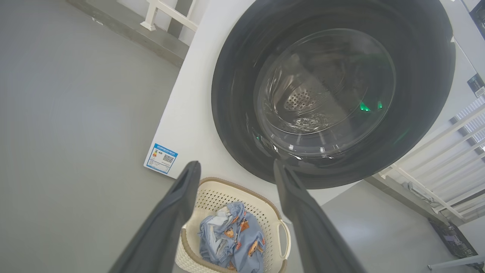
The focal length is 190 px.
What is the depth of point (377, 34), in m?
0.34
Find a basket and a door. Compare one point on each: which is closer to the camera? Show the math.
Basket: at (243, 193), depth ~ 57.1 cm
Door: at (235, 76), depth ~ 36.1 cm
Comparison: 36.1 < 57.1
Answer: door
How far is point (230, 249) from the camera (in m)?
0.48
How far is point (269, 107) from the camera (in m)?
0.47
